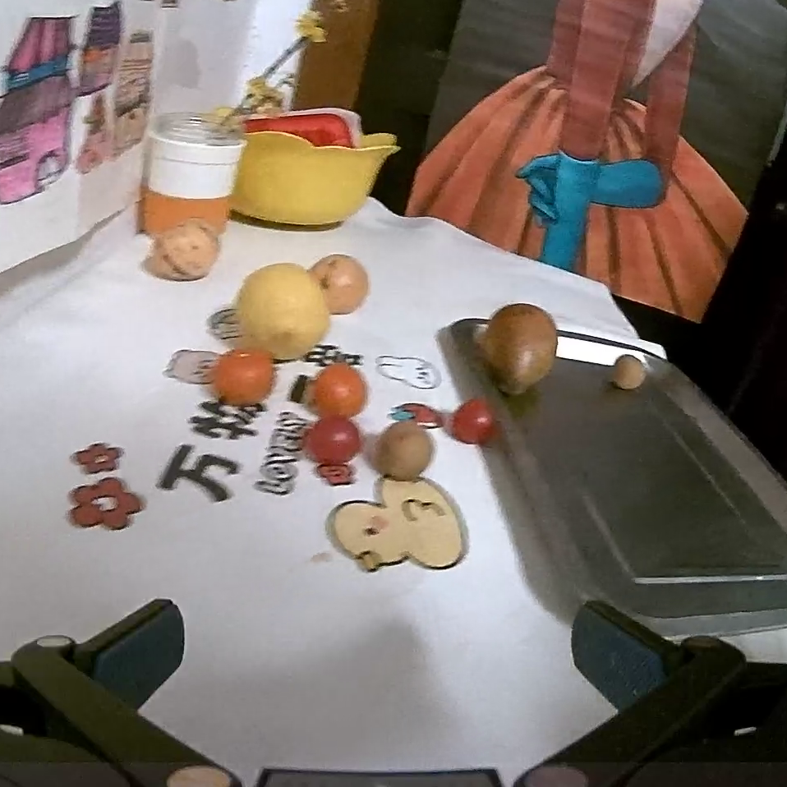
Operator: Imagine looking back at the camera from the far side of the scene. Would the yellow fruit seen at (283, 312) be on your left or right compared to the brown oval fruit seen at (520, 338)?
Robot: Right
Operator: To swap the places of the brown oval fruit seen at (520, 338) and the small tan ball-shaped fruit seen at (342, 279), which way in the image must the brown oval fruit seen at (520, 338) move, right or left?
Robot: Left
